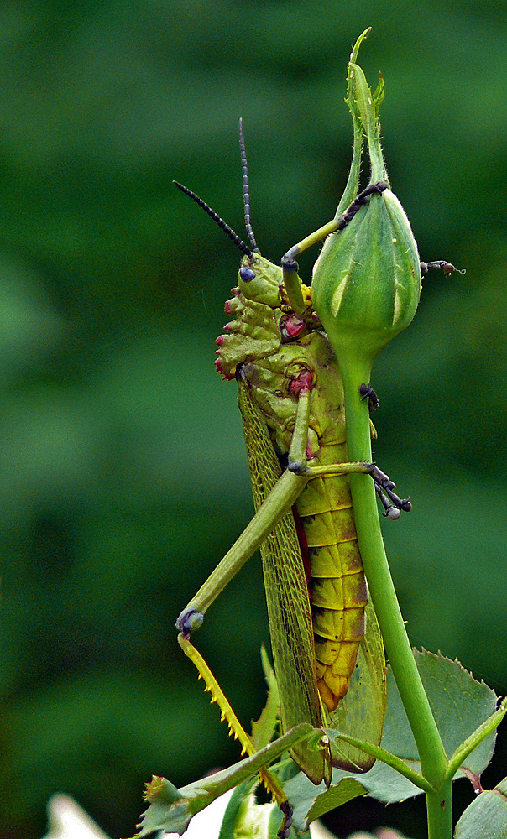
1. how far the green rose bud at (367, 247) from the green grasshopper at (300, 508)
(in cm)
4.4
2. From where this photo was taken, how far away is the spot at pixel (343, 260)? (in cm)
14.2
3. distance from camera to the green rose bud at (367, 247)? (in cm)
14.0
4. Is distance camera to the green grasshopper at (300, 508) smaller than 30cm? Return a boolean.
true
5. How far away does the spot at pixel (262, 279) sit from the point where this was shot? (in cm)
17.7
